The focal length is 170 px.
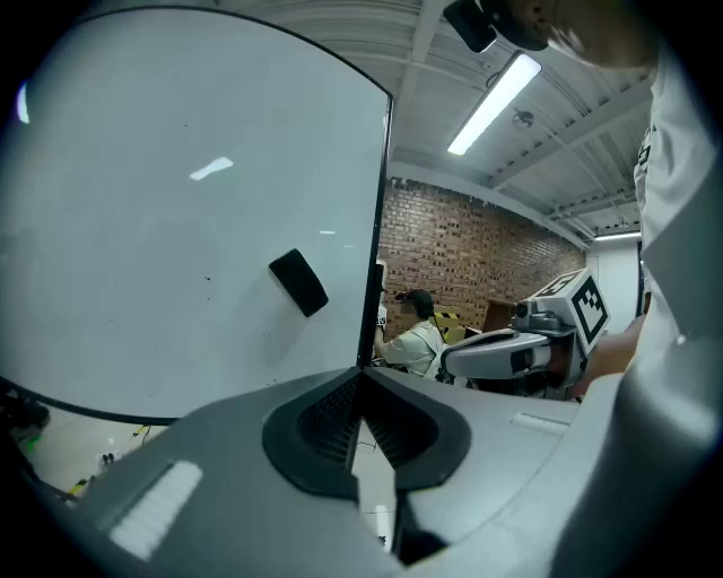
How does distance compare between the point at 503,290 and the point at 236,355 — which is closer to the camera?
the point at 236,355

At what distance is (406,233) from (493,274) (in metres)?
1.545

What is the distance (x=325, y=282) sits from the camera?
34.1cm

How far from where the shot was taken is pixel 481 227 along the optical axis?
2.279 metres

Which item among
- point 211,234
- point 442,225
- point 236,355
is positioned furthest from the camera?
point 442,225

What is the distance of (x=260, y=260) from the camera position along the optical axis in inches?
10.23

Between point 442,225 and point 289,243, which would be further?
point 442,225

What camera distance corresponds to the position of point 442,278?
227.6cm

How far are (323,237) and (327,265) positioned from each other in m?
0.057

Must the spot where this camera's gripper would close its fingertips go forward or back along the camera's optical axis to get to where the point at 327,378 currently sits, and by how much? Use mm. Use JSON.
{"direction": "back", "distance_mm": 20}

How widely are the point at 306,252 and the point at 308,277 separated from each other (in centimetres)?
4.8

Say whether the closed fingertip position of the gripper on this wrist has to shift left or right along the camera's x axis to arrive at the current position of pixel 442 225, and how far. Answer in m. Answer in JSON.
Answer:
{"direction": "right", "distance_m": 1.159}

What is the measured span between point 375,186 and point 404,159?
262.0 cm

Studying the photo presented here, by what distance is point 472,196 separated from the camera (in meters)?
2.277

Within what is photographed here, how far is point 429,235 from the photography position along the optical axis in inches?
89.42

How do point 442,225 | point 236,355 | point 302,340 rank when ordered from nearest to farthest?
1. point 236,355
2. point 302,340
3. point 442,225

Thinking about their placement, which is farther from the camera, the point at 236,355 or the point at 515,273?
the point at 515,273

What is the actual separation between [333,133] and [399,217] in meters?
2.151

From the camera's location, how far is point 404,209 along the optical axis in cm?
227.2

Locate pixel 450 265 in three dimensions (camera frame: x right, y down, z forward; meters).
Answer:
(1.262, -0.309, 2.277)

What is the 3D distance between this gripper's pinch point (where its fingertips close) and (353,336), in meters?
0.298

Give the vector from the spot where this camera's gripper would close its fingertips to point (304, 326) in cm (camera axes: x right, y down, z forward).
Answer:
(-12.1, 2.4, 21.0)

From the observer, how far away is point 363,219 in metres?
0.382

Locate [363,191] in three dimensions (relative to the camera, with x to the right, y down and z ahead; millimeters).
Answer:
(2, -229, 374)

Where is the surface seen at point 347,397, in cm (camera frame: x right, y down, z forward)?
(-0.8, 6.4, 8.8)

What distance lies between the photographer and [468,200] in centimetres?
227.6

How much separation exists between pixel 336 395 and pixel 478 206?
320.1 cm
